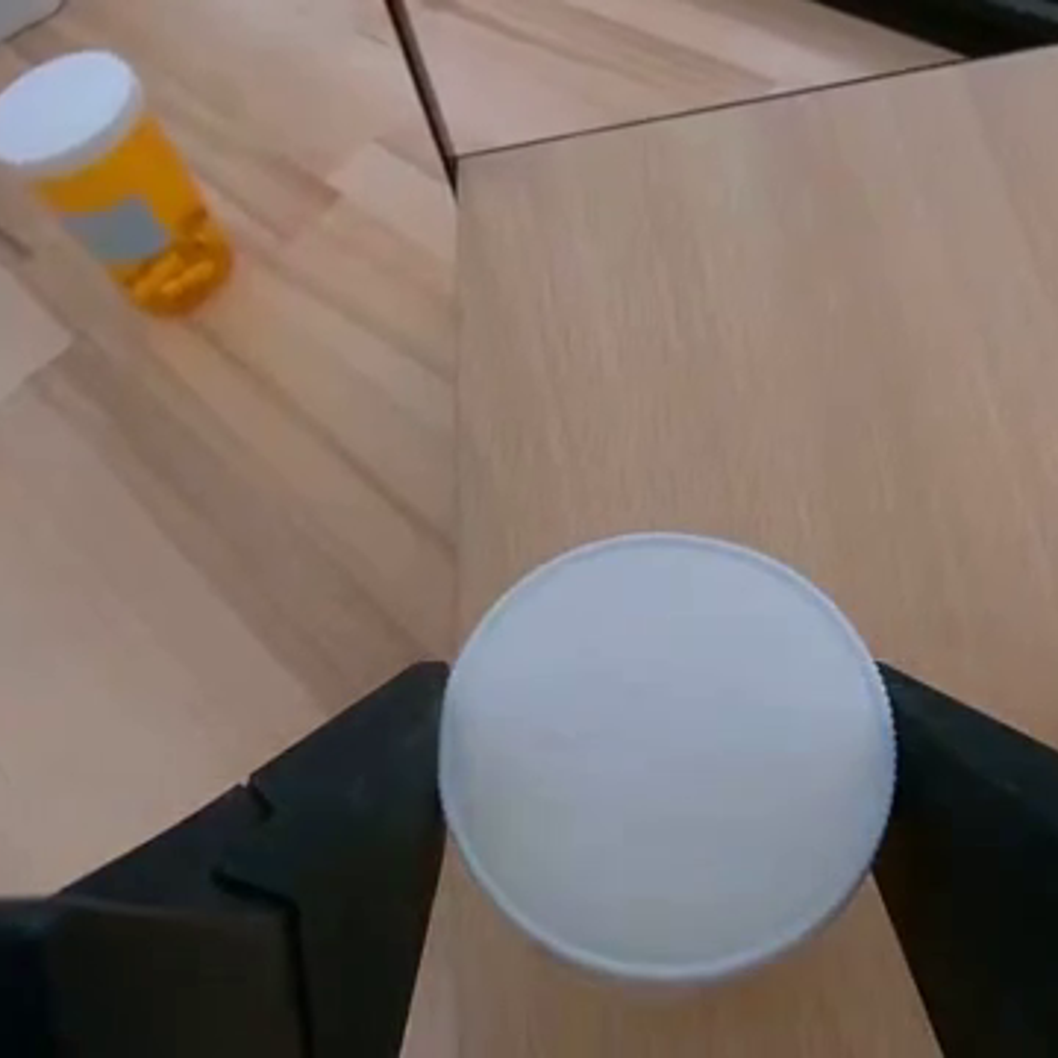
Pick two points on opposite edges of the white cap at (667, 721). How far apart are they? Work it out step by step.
Physical span ≈ 4.4 cm
Edges: (667, 533), (667, 980)
Span in the image = 980 - 533 = 447 px
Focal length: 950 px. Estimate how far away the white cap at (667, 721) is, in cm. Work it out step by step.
Distance = focal length · physical span / span in the image = 950 · 4.4 / 447 = 9.4 cm
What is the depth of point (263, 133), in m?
0.350
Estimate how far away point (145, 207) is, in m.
0.278
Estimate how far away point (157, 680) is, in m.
0.246
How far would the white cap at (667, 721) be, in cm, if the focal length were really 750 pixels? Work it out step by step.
Distance = focal length · physical span / span in the image = 750 · 4.4 / 447 = 7.4 cm
